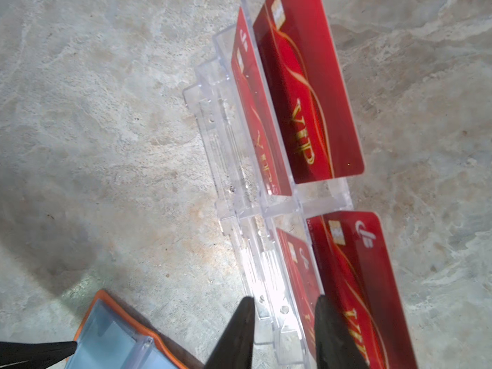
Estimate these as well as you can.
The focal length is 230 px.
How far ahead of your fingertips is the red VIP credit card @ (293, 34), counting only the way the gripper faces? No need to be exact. 6 cm
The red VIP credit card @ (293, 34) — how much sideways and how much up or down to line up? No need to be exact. right: 1 cm / up: 9 cm
